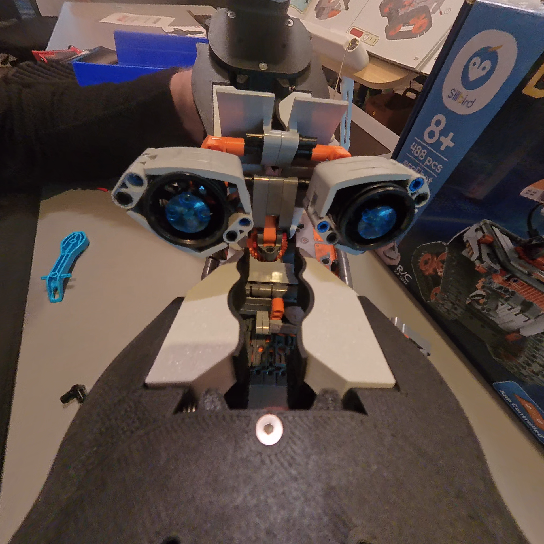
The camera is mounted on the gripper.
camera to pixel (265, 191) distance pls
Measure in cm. 11.5 centimetres.
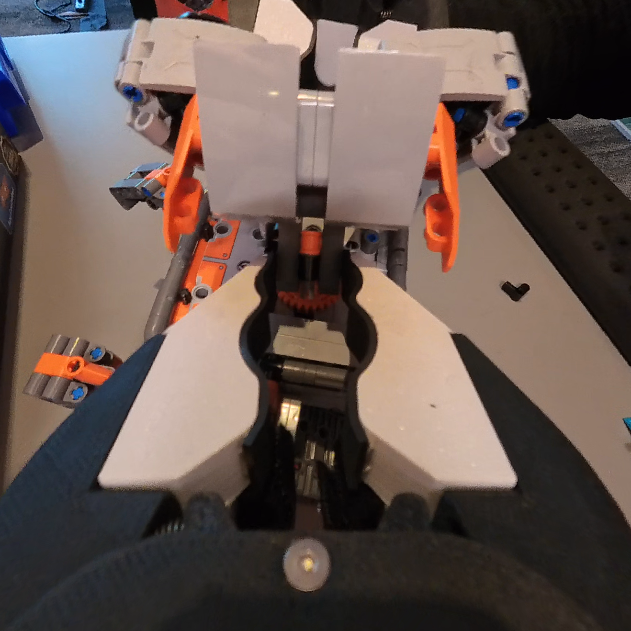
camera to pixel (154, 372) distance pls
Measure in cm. 8.3 centimetres.
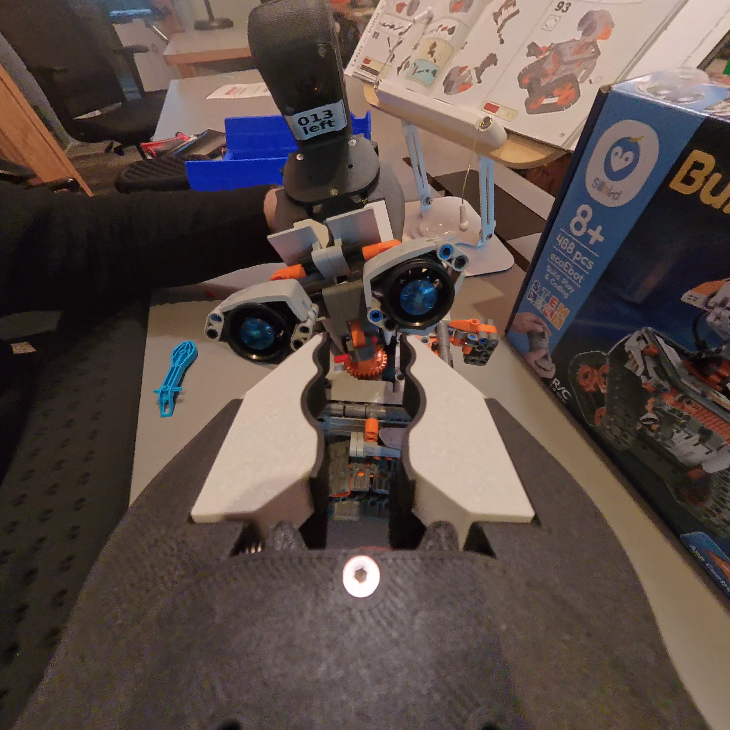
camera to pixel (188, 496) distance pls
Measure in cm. 6.5 centimetres.
